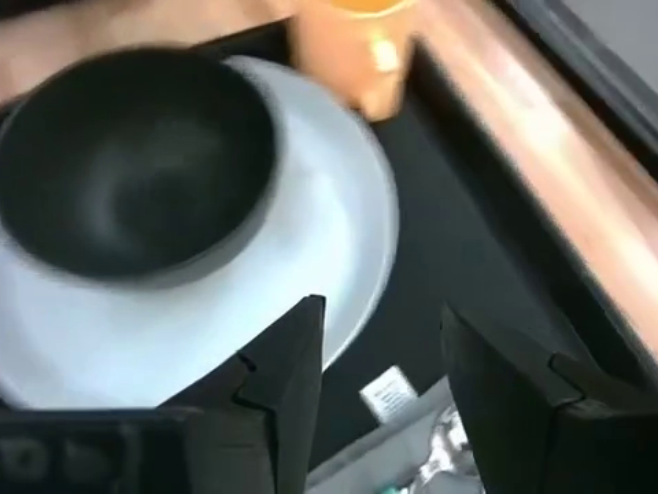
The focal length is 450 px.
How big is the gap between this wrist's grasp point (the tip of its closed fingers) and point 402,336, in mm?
174

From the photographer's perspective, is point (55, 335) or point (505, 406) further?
point (55, 335)

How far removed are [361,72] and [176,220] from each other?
0.519ft

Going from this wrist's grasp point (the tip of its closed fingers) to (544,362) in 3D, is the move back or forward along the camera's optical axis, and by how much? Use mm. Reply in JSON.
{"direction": "back", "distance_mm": 40}

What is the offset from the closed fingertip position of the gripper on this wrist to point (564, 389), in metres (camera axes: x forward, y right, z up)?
(-0.048, 0.017, -0.002)

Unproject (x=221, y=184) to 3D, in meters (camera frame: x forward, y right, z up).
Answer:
(0.285, -0.068, 0.040)

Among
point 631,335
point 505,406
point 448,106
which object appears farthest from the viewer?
point 448,106

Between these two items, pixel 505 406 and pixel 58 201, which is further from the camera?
pixel 58 201

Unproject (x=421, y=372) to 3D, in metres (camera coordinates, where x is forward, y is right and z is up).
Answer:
(0.266, 0.056, -0.075)

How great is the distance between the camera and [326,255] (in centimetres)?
28.6

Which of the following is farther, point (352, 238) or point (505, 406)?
point (352, 238)

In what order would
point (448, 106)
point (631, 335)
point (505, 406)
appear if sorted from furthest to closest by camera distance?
point (448, 106), point (631, 335), point (505, 406)

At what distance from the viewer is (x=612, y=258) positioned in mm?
296

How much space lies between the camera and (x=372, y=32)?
0.900 ft

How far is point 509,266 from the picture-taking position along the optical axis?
295mm

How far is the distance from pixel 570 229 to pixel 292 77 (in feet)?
0.742

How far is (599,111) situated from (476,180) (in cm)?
12.7

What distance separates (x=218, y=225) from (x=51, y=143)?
0.102m

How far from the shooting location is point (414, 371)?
267mm

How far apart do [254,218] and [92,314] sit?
5.13 inches

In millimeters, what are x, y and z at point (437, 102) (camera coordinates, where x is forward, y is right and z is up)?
(342, 85, 112)

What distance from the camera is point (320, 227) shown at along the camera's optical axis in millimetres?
294

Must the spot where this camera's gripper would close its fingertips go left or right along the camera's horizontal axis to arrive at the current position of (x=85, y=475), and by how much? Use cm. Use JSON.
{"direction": "left", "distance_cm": 3.6}

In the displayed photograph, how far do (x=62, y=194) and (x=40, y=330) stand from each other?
80mm

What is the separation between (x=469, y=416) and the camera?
0.288ft

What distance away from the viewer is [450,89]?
33.3 centimetres

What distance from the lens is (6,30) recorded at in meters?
0.388
